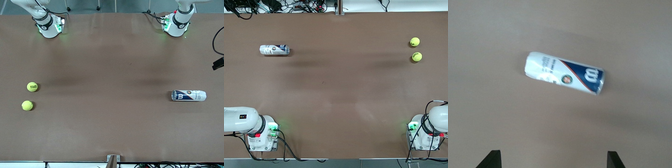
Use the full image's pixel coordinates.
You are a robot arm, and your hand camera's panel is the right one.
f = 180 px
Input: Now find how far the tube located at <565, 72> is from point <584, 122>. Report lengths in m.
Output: 0.186 meters
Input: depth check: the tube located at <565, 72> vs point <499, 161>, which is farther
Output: The tube located at <565, 72>
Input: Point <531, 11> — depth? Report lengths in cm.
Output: 51.9 centimeters
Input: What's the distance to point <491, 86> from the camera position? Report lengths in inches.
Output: 22.2 inches
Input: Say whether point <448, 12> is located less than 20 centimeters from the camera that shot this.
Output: No
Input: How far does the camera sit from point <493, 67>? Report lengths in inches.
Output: 21.8 inches
